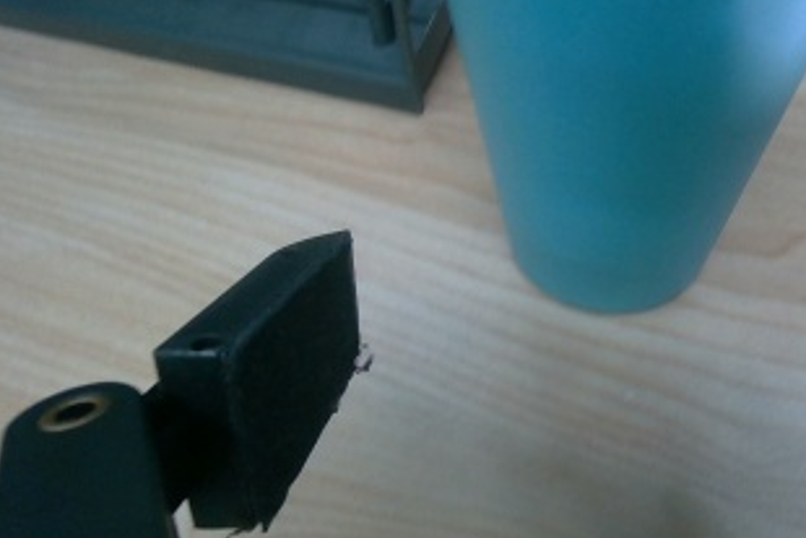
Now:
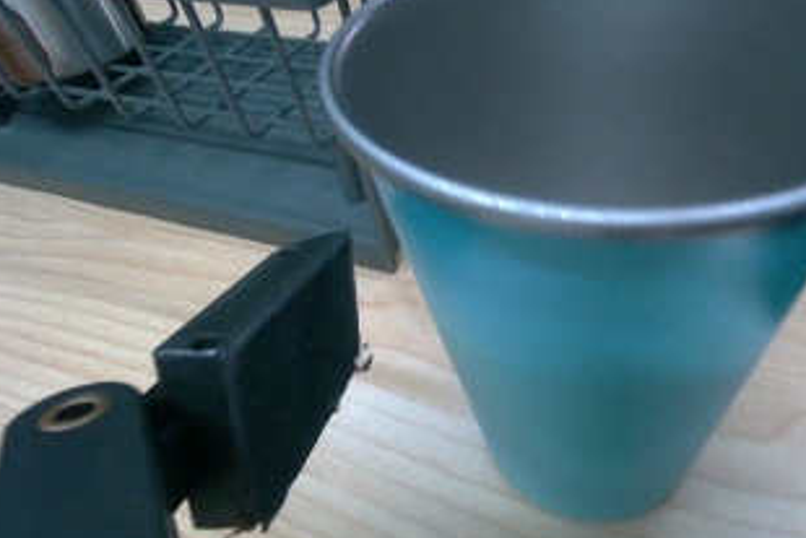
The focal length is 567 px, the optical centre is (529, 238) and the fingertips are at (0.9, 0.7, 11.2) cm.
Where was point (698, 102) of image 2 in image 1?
out of view
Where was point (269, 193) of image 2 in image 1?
[299, 37]
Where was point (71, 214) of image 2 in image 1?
[104, 62]
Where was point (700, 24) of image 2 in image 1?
out of view
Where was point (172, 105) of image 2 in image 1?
out of view
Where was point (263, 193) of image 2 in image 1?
[294, 37]
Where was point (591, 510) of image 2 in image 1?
[608, 298]
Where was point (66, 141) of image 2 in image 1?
out of view
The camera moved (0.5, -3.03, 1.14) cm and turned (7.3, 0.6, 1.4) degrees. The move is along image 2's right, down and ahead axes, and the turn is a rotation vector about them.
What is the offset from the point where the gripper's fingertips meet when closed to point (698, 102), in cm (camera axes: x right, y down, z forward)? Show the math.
In image 1: out of view, so can't triangulate
Depth ≈ 12.4 cm
Right of the camera = (x − centre x) × depth / focal length = (698 − 529) × 12.4 / 567 = 3.7 cm
Down from the camera = (y − centre y) × depth / focal length = (102 − 238) × 12.4 / 567 = -3.0 cm
From the fingertips = (right, down, depth) − fingertips = (3.7, -3.0, 12.4) − (0.9, 0.7, 11.2) = (2.8, -3.7, 1.2) cm
Between the fingers? no
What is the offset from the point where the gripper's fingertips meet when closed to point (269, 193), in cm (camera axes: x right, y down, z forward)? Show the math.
In image 1: (299, 37)
Lens distortion: small
With the camera's turn undone = (299, 37) rotated by (-7.3, -0.6, -1.4) degrees = (296, 120)
Disparity in y = 120 − 193 = -73 px
Pixels from centre = 120 − 238 = -118 px
Depth = (focal length × move down − pixels from centre × move ahead) / disparity = (567 × (-3.03) − (-118) × 1.14) / (-73) = (-1718.01 − (-134.52)) / (-73) = -1583.49 / (-73) = 21.7 cm
Right of the camera = (x − centre x) × depth / focal length = (269 − 529) × 21.7 / 567 = -10.0 cm
Down from the camera = (y − centre y) × depth / focal length = (193 − 238) × 21.7 / 567 = -1.7 cm
From the fingertips = (right, down, depth) − fingertips = (-10.0, -1.7, 21.7) − (0.9, 0.7, 11.2) = (-10.9, -2.4, 10.5) cm
Between the fingers? no
